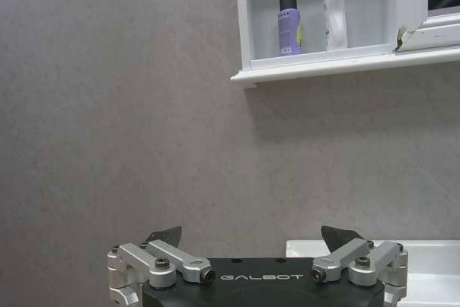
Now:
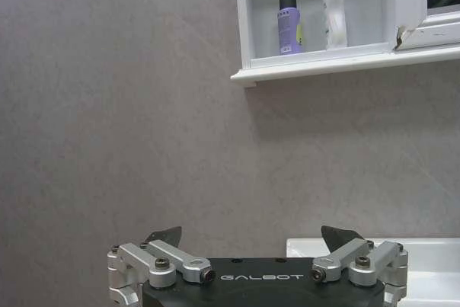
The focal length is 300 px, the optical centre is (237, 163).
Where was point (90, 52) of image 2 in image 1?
[90, 53]
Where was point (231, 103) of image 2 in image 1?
[231, 104]
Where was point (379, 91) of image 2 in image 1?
[379, 92]
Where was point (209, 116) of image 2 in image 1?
[209, 117]
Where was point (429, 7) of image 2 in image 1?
[430, 8]
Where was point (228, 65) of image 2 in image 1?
[228, 66]
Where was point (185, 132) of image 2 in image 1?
[185, 133]
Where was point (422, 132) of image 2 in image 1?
[422, 133]
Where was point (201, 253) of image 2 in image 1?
[201, 253]
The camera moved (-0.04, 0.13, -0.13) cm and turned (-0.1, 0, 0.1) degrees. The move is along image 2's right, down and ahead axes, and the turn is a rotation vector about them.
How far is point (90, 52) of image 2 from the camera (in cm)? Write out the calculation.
In image 1: (90, 53)
Lens distortion: small
Corrected for the turn = (90, 53) rotated by (0.1, 0, -0.1) degrees = (90, 53)
Parallax in y = 53 − 52 = 1 px, too small to triangulate
Depth by eye ≈ 75.4 cm
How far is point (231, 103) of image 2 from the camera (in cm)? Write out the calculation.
In image 1: (231, 104)
Lens distortion: small
Corrected for the turn = (231, 104) rotated by (0.1, 0, -0.1) degrees = (231, 103)
Parallax in x = 231 − 231 = 0 px, too small to triangulate
Depth by eye ≈ 70.1 cm
